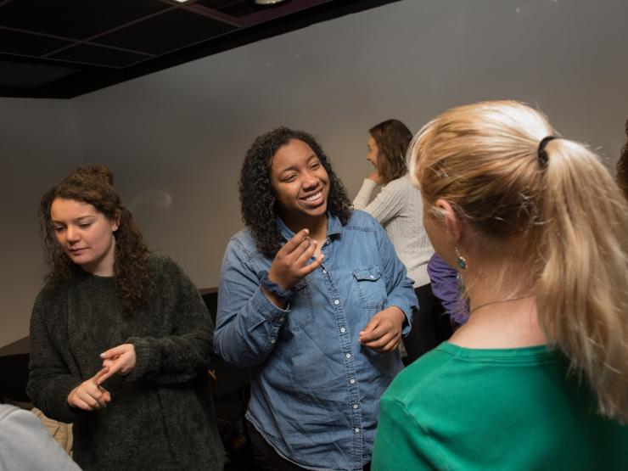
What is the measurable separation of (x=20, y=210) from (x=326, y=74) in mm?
3045

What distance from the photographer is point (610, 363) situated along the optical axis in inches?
24.9

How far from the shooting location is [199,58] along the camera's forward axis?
4547 mm

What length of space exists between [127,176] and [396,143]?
3.14m

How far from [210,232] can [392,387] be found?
4.30m

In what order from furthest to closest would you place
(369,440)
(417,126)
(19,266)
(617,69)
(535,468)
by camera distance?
1. (19,266)
2. (417,126)
3. (617,69)
4. (369,440)
5. (535,468)

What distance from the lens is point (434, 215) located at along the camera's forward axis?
2.40 ft

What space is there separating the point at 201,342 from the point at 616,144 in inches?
110

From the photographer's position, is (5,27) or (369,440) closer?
(369,440)

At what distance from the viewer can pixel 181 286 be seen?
5.15ft

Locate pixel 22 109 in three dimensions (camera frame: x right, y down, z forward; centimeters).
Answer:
(-266, -114, 486)

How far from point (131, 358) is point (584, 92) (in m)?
3.02

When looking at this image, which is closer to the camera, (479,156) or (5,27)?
(479,156)

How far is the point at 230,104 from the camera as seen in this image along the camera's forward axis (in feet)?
14.9

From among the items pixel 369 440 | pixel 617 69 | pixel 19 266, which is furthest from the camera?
pixel 19 266

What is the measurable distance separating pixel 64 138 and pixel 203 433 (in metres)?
4.60

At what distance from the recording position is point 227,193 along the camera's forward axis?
4.73 meters

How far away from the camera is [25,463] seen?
67 cm

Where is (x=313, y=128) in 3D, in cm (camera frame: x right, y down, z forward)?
(0, -84, 418)

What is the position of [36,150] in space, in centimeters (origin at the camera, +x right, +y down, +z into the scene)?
(-260, -79, 498)

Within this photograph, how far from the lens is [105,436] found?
4.59 feet

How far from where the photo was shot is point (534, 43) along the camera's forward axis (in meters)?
3.27

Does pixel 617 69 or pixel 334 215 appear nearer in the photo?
pixel 334 215
